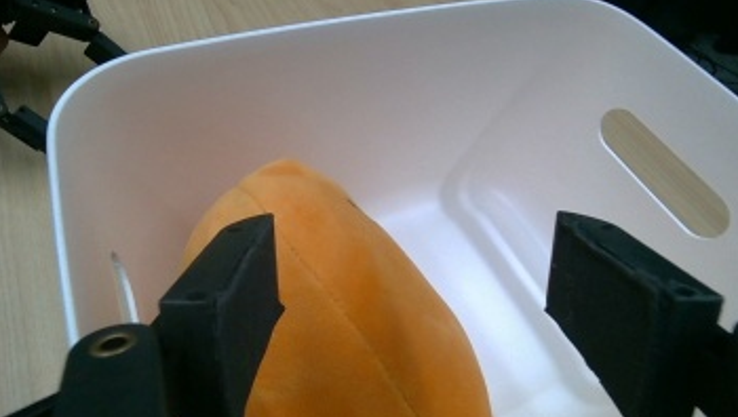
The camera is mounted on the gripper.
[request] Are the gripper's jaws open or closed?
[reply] The jaws are open, with a wide gap between them.
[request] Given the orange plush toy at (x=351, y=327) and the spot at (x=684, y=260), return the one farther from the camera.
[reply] The spot at (x=684, y=260)
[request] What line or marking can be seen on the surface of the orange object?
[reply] A stitched seam runs along its surface.
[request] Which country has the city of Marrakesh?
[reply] Morocco
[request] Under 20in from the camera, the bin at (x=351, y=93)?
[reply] Yes
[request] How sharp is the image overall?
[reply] Slightly soft and grainy
